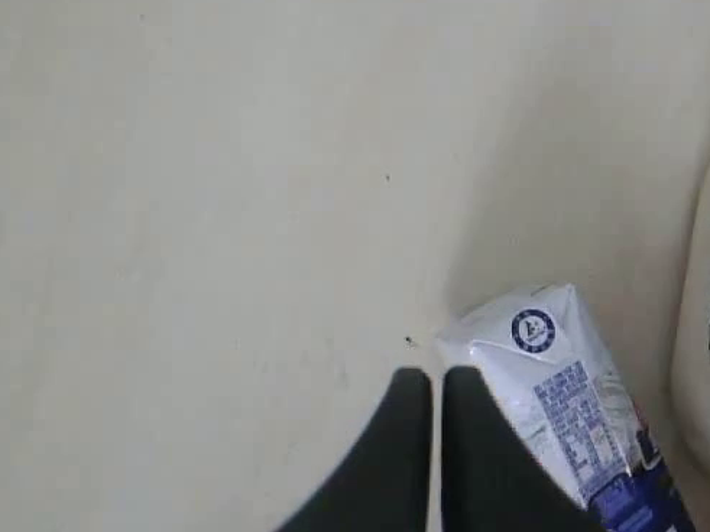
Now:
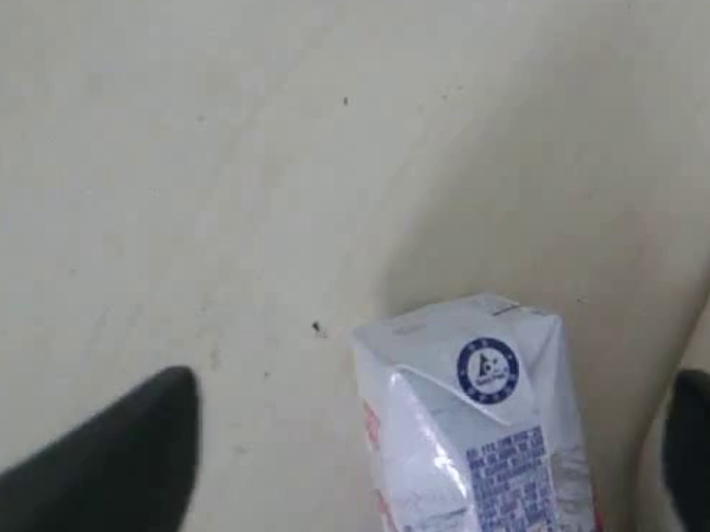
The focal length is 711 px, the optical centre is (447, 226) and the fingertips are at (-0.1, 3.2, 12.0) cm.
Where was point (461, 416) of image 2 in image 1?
[524, 365]
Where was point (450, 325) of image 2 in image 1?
[501, 309]
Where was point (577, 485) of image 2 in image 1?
[618, 397]
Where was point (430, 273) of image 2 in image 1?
[479, 281]
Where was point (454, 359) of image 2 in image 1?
[509, 328]
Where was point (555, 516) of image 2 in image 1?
[608, 421]
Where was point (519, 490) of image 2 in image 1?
[577, 407]
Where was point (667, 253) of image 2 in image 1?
[648, 224]
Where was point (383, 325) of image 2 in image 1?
[456, 324]
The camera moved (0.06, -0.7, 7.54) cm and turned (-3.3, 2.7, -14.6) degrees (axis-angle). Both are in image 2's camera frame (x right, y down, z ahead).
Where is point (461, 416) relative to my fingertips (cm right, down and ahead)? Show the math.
Match in image 1: (524, 365)
Lens distortion: small
Corrected for the turn = (524, 365) rotated by (3.3, -2.7, 14.6) degrees = (458, 333)
Disparity in y = 333 - 416 = -83 px
Pixels from centre = 333 - 226 = 107 px
Depth = (focal length * move down - pixels from centre * move ahead) / disparity = (711 * (-0.7) - 107 * 7.54) / (-83) = (-497.7 - 806.78) / (-83) = -1304.48 / (-83) = 15.7 cm
Right of the camera = (x - centre x) * depth / focal length = (461 - 447) * 15.7 / 711 = 0.3 cm
Down from the camera = (y - centre y) * depth / focal length = (416 - 226) * 15.7 / 711 = 4.2 cm
Offset = (right, down, depth) - fingertips = (0.3, 4.2, 15.7) - (-0.1, 3.2, 12.0) = (0.4, 1.0, 3.7) cm
Would the fingertips close on that exact spot? no
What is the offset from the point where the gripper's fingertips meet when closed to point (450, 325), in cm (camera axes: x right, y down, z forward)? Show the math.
Match in image 1: (501, 309)
Lens distortion: small
Corrected for the turn = (501, 309) rotated by (3.3, -2.7, 14.6) degrees = (450, 275)
Disparity in y = 275 - 325 = -50 px
Pixels from centre = 275 - 226 = 49 px
Depth = (focal length * move down - pixels from centre * move ahead) / disparity = (711 * (-0.7) - 49 * 7.54) / (-50) = (-497.7 - 369.46) / (-50) = -867.16 / (-50) = 17.3 cm
Right of the camera = (x - centre x) * depth / focal length = (450 - 447) * 17.3 / 711 = 0.1 cm
Down from the camera = (y - centre y) * depth / focal length = (325 - 226) * 17.3 / 711 = 2.4 cm
Offset = (right, down, depth) - fingertips = (0.1, 2.4, 17.3) - (-0.1, 3.2, 12.0) = (0.2, -0.8, 5.3) cm
Would the fingertips close on that exact spot? no
